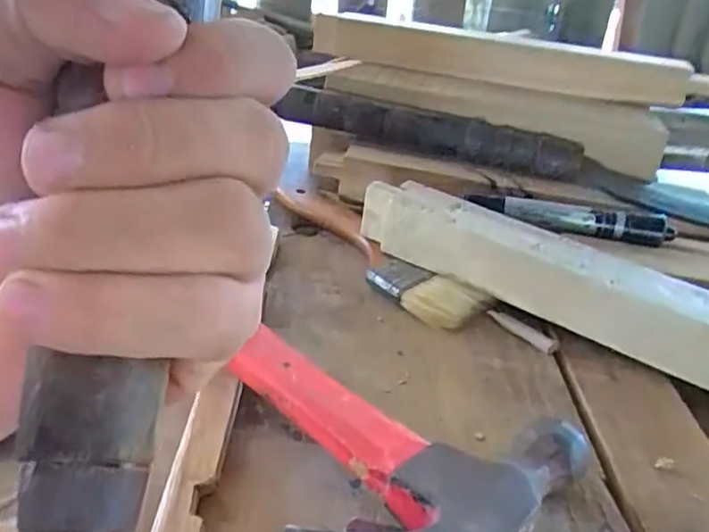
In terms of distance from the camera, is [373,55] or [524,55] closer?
[524,55]

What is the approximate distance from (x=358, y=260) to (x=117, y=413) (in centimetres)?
29.4

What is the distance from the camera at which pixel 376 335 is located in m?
0.346

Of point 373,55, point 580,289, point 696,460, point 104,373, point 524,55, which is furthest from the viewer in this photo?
point 373,55

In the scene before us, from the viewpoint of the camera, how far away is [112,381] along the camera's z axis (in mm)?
116

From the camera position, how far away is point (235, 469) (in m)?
0.257

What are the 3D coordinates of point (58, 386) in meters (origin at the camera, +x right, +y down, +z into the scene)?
(-0.054, 0.022, 0.115)

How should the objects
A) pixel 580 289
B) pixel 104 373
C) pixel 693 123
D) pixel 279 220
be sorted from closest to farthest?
pixel 104 373 → pixel 580 289 → pixel 279 220 → pixel 693 123

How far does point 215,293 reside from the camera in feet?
0.412

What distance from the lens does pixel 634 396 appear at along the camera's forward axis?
31.7 centimetres

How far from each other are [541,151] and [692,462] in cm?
25.5

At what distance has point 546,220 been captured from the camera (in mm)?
409

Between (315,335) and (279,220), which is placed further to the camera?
(279,220)

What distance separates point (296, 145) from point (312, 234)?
6.11 inches

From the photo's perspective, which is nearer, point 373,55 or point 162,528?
point 162,528

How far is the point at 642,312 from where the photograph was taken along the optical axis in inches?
12.75

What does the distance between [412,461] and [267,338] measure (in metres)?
0.091

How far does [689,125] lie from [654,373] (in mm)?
1088

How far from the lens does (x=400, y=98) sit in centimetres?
50.2

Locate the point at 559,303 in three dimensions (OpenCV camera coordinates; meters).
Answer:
(0.113, 0.020, 0.343)

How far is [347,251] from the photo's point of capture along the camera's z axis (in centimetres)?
41.5

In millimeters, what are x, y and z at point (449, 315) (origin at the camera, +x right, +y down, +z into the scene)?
(54, 28, 355)

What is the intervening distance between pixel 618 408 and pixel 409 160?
0.227m
